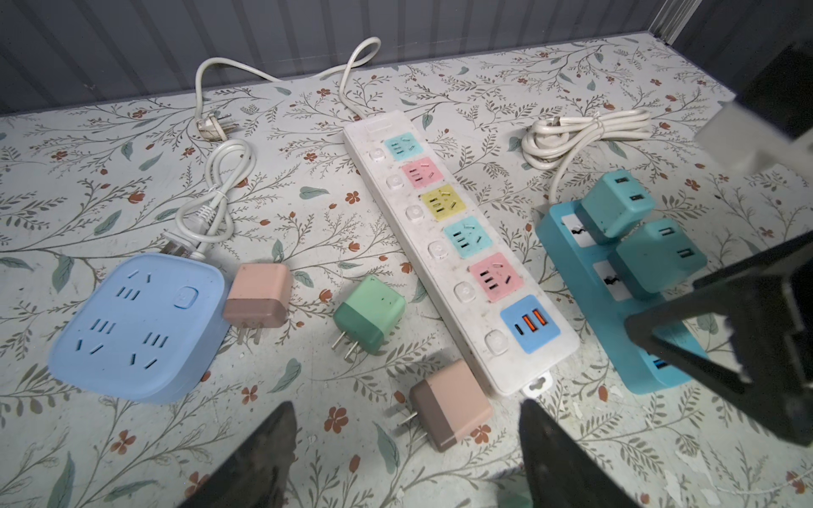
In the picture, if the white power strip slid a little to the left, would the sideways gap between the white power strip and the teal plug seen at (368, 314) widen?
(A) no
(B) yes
A
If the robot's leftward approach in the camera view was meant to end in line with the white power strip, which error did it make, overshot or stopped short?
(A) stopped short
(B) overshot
B
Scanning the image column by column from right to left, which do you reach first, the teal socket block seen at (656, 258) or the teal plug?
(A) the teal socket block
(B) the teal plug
A
